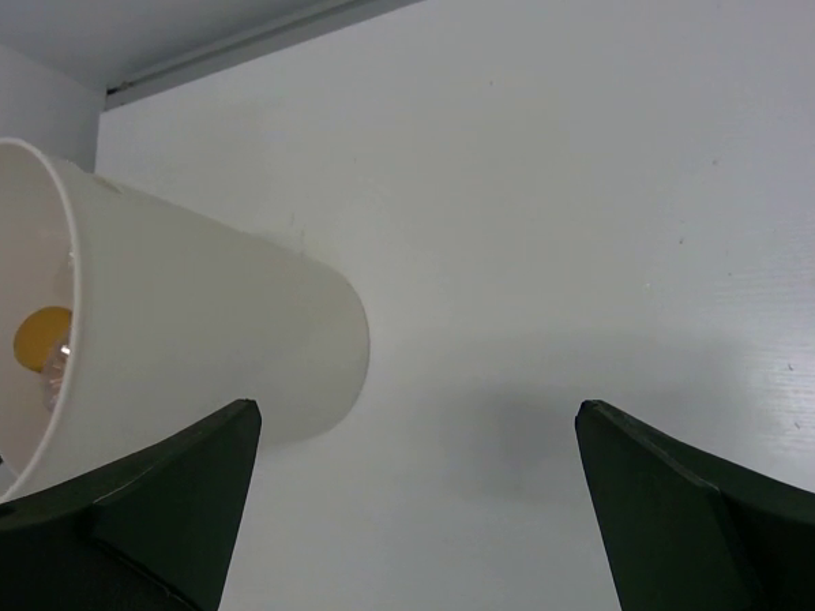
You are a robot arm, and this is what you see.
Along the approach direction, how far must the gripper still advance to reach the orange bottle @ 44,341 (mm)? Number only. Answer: 116
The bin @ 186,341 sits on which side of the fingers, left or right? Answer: left
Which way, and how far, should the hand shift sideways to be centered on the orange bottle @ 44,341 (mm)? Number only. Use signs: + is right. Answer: -215
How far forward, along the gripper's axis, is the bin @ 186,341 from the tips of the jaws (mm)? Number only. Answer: 99
